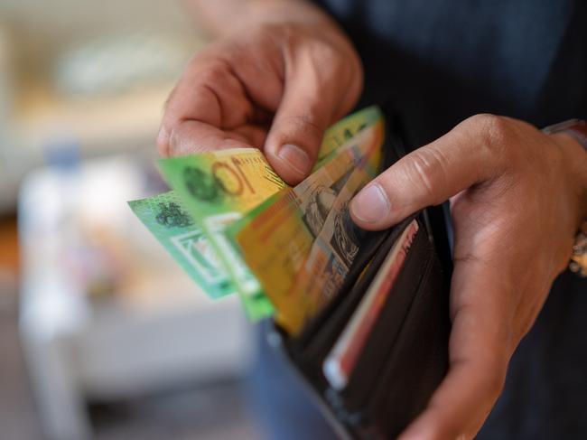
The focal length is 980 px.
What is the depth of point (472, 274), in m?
0.442
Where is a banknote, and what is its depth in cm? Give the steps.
Location: (300, 223)
Edges: (262, 285), (379, 122)
Size in pixels = √((379 - 262)² + (285 - 122)²) = 201 px
Physical size ≈ 8.4 cm
Distance = focal length · physical size / size in pixels = 980 · 8.4 / 201 = 41.0 cm
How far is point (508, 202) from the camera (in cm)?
45.9
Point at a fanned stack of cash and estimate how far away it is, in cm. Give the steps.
Location: (266, 221)
Edges: (169, 250), (377, 171)
Size in pixels = √((377 - 169)² + (250 - 171)²) = 222 px
Physical size ≈ 9.5 cm
Distance = focal length · physical size / size in pixels = 980 · 9.5 / 222 = 41.9 cm
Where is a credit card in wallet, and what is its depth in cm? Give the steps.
Location: (366, 313)
Edges: (330, 383), (414, 220)
Size in pixels = √((414 - 330)² + (383 - 220)²) = 183 px
Physical size ≈ 7.1 cm
Distance = focal length · physical size / size in pixels = 980 · 7.1 / 183 = 38.0 cm
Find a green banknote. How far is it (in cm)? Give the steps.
Location: (223, 206)
Edges: (172, 255), (375, 107)
Size in pixels = √((375 - 172)² + (255 - 107)²) = 251 px
Physical size ≈ 10.7 cm
Distance = focal length · physical size / size in pixels = 980 · 10.7 / 251 = 41.8 cm
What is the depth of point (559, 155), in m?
0.486
